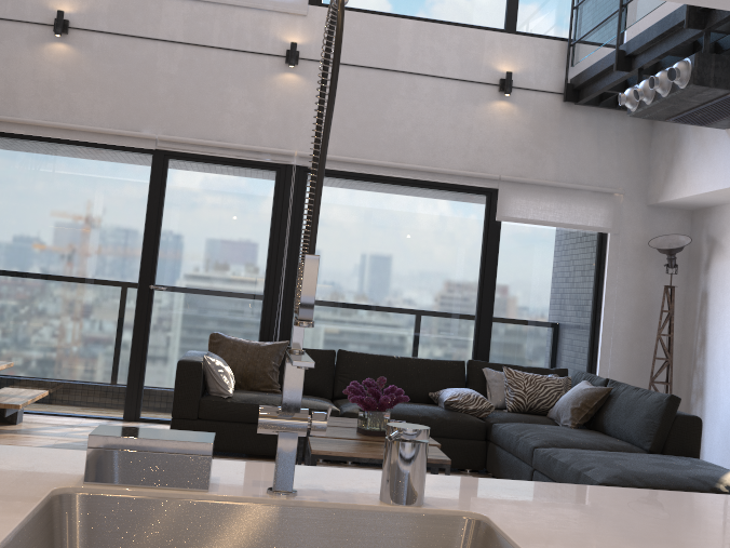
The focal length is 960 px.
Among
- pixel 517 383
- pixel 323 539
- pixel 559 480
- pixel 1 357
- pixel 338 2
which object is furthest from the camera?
pixel 1 357

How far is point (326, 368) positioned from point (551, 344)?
195cm

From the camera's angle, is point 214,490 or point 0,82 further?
point 0,82

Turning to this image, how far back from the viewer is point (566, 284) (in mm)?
7704

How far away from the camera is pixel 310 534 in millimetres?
1599

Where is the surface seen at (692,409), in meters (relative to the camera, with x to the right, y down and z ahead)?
(2.57, 1.06, 7.43)

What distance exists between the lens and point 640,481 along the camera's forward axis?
14.3 feet

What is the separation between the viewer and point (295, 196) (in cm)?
740

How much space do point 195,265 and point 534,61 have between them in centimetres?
313

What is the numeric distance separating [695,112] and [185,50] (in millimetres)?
3762

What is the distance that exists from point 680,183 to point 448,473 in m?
3.68

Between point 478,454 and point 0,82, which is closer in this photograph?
point 478,454

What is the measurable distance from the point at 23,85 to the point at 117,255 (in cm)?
142

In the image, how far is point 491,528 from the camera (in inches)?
62.0

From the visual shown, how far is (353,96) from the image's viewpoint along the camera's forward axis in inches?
293

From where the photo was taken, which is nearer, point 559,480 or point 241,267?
point 559,480

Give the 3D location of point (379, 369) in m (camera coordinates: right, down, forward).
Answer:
(0.11, 0.68, 6.91)

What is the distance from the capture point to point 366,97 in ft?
24.4

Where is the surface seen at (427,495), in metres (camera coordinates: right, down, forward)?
(0.11, 0.40, 1.74)

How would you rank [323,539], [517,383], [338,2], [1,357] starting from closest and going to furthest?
[338,2] → [323,539] → [517,383] → [1,357]

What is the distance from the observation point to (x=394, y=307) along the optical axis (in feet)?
24.7

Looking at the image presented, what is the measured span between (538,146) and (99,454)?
6.43 m

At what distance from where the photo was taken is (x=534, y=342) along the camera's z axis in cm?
766
